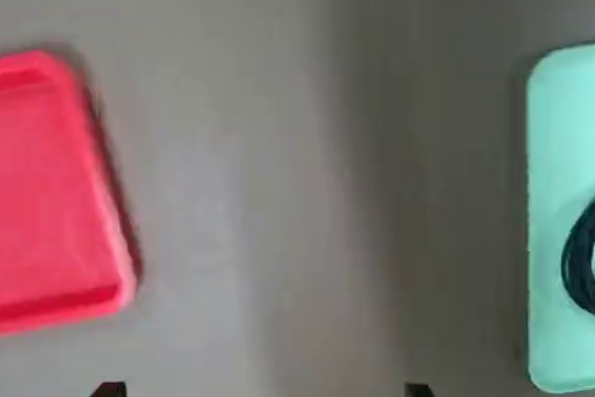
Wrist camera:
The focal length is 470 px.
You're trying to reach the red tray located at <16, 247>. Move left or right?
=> From what I can see, left.
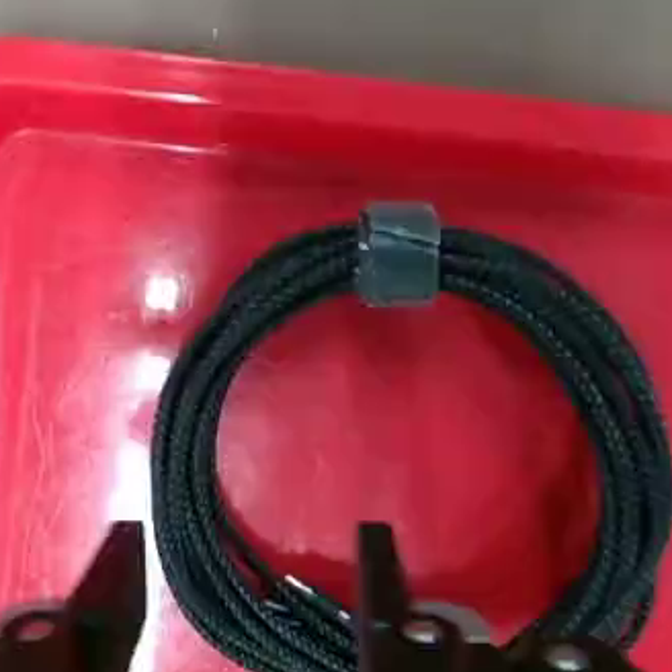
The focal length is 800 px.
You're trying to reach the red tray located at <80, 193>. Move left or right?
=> From what I can see, left.
